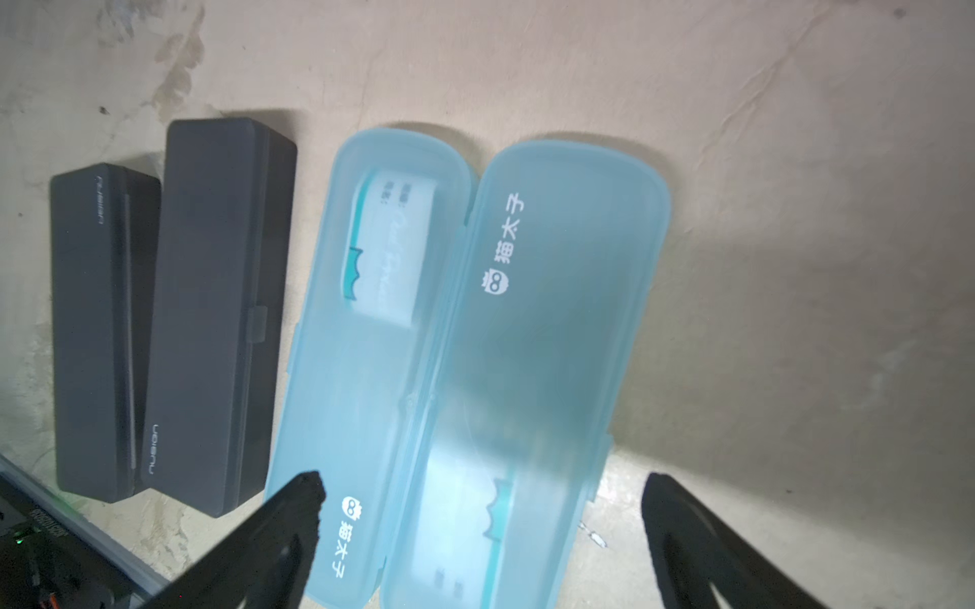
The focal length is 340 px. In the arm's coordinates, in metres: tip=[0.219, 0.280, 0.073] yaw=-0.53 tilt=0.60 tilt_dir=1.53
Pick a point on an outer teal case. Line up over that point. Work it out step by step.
Outer teal case: at (549, 343)
Going straight down, the gripper lands at: (520, 442)
Offset right in the picture ≈ 0.012 m
Offset up in the picture ≈ 0.038 m
Picture right, in the arm's axes = (cos(yaw), sin(yaw)) = (cos(-0.53), sin(-0.53)) = (0.863, -0.506)
Picture up, in the arm's axes = (-sin(yaw), cos(yaw)) = (0.506, 0.863)
Move = offset right × picture right + offset up × picture up = 0.012 × (0.863, -0.506) + 0.038 × (0.506, 0.863) = (0.030, 0.027) m
Goal = tip + move = (0.219, 0.280) + (0.030, 0.027) = (0.249, 0.307) m
Distance to move = √(0.030² + 0.027²) = 0.040 m
Lined up already (within 0.02 m)? 0.040 ≥ 0.02, so no
